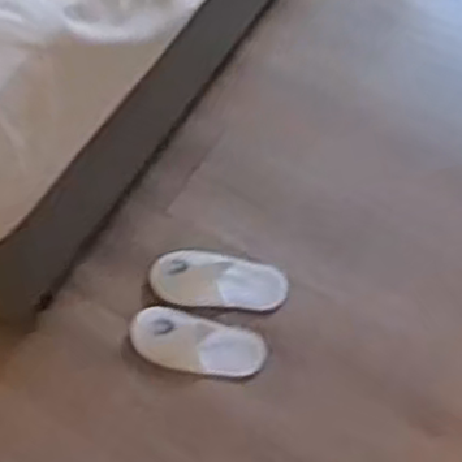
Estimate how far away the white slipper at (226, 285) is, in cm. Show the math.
Edge pixels: (147, 277), (288, 285)
Actual size across the view: about 23.4 cm
Size in the image = sqrt((288 - 147)^2 + (285 - 277)^2) = 141 px
Focal length: about 970 px
Depth = focal length * actual size / size in the image = 970 * 23.4 / 141 = 161.0 cm
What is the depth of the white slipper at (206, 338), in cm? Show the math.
Edge pixels: (128, 327), (264, 365)
Actual size across the view: about 22.5 cm
Size in the image = sqrt((264 - 128)^2 + (365 - 327)^2) = 141 px
Depth = focal length * actual size / size in the image = 970 * 22.5 / 141 = 154.8 cm
